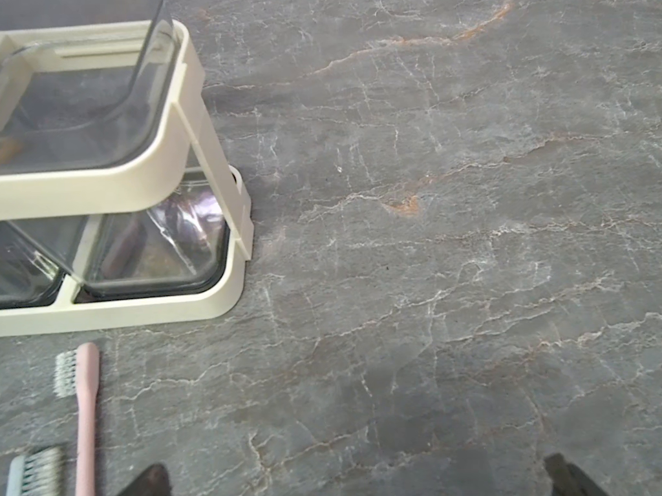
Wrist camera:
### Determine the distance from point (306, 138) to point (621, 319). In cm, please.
20.0 cm

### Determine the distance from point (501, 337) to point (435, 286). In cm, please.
3.8 cm

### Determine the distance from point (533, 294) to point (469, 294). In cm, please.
3.1 cm

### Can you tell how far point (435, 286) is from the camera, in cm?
21.8 cm

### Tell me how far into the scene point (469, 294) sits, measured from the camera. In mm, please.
213 mm

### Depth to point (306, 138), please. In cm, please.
28.3 cm

